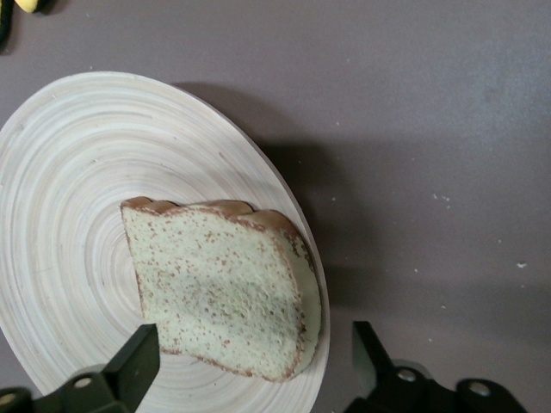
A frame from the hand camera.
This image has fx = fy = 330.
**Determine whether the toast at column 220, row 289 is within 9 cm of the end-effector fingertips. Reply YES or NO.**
YES.

